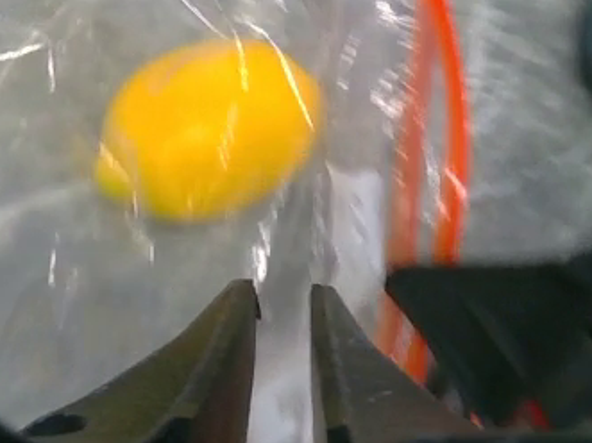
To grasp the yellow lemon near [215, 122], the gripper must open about 8.1 centimeters.
